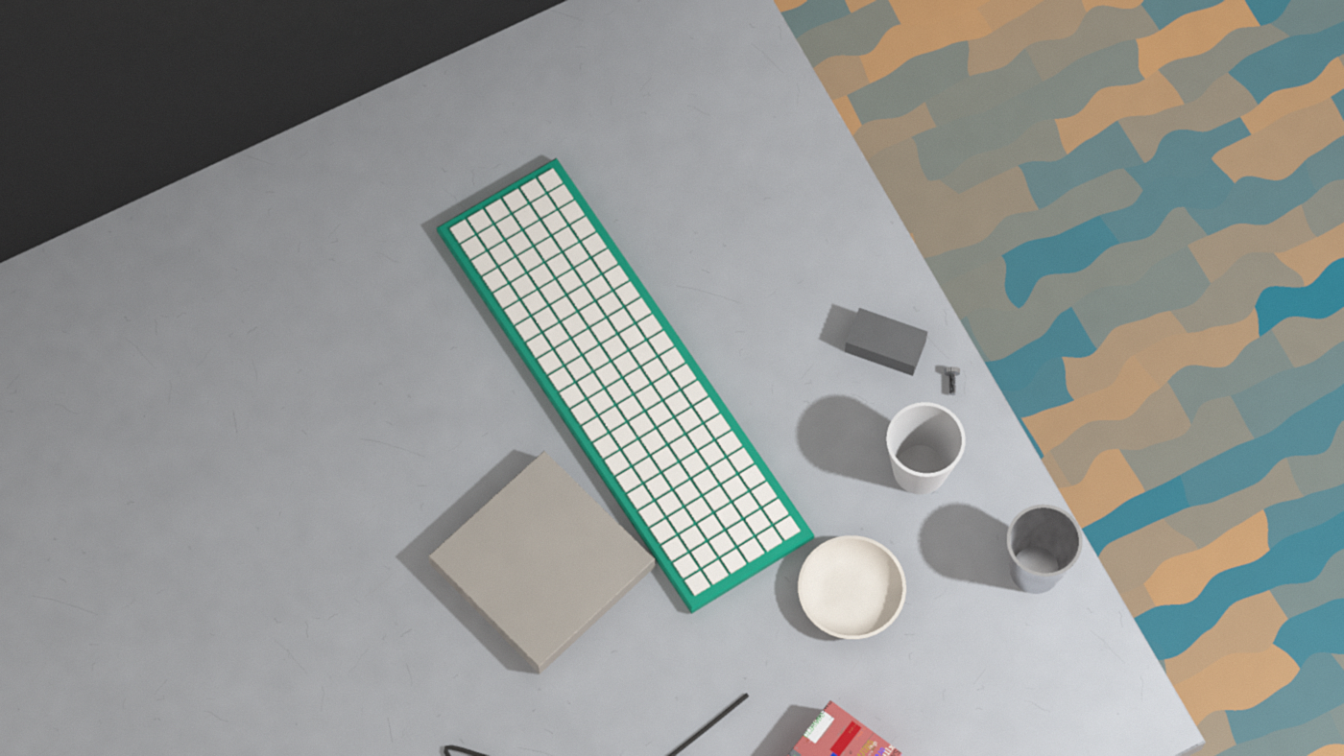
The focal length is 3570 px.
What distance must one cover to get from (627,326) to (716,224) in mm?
134

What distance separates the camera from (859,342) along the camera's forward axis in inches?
126.96

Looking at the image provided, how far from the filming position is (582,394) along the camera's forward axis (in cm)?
322.0

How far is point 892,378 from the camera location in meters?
3.240

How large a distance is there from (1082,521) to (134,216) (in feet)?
3.866

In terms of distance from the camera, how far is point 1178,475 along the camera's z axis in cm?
394.5

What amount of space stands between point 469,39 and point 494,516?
47.4cm

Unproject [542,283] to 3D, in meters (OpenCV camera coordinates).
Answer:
(-0.118, -0.086, 3.254)

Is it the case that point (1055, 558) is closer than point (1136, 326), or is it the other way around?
point (1055, 558)

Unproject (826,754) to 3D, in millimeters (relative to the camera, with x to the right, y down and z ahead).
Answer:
(133, 325, 3083)

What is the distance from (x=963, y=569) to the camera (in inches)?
125.12

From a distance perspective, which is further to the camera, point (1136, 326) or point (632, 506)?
point (1136, 326)

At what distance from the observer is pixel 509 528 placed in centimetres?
316.6

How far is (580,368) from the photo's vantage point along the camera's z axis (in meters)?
3.225

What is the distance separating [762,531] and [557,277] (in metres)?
0.306

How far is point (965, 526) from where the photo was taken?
3192 mm

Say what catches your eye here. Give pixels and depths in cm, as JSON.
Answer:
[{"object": "bolt", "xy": [952, 374], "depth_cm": 323.1}, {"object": "cup", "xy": [1042, 547], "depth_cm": 318.1}]
